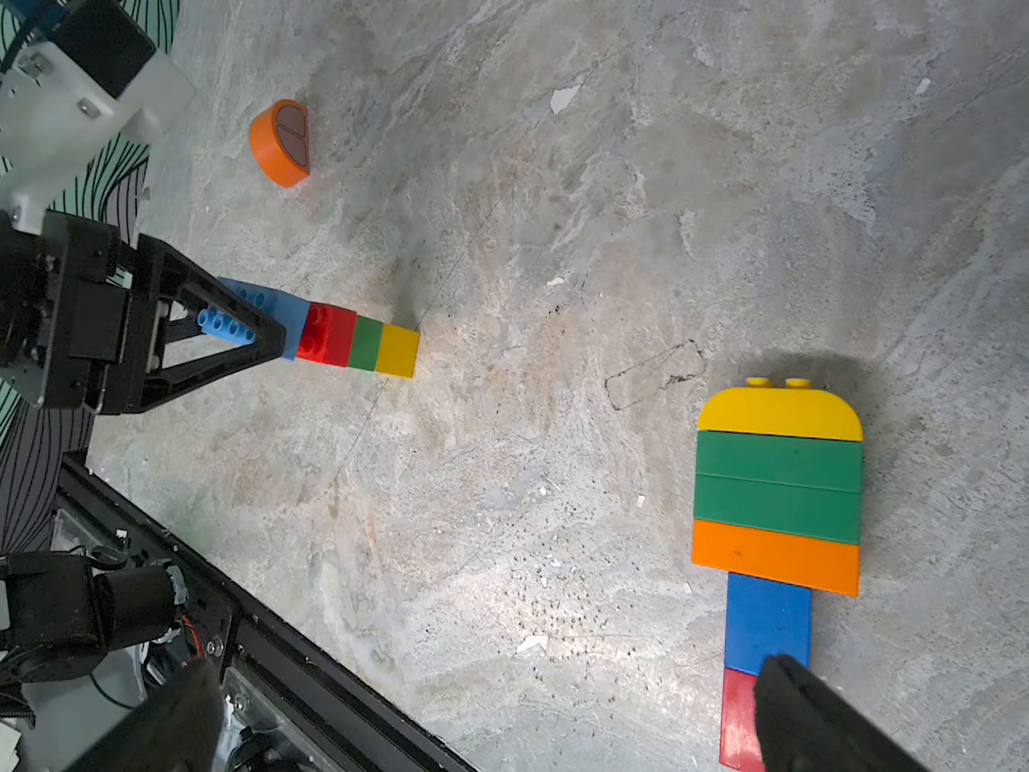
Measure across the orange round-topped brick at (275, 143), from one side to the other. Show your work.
Physical size ≈ 4.9 cm
Edge pixels: (250, 143), (309, 143)
Size in pixels = 309 − 250 = 59 px
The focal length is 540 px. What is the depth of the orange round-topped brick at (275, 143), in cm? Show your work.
Distance = focal length × physical size ÷ size in pixels = 540 × 4.9 ÷ 59 = 44.8 cm
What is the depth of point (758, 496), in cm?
23.6
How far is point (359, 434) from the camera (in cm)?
41.4
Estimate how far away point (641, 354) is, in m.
0.30
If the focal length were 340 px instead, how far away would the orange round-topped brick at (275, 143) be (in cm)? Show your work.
Distance = focal length × physical size ÷ size in pixels = 340 × 4.9 ÷ 59 = 28.2 cm
